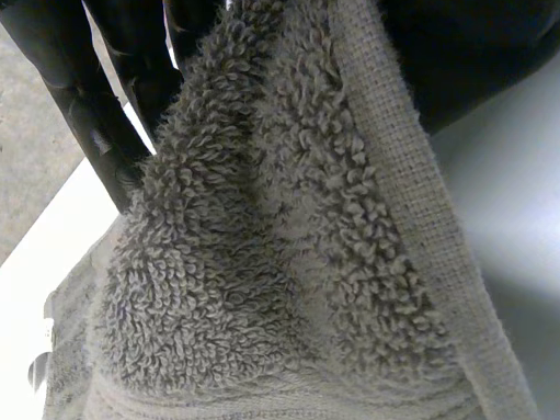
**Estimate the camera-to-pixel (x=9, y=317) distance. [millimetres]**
I'd say 508 millimeters.

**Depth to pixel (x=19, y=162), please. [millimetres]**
I'd say 621 millimeters.

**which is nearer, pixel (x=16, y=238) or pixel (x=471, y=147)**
Pixel (x=471, y=147), I think.

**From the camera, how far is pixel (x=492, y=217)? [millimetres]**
320 millimeters, roughly.

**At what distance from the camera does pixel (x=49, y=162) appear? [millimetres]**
Approximately 645 millimeters.

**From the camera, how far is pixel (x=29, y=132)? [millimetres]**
622 millimeters.

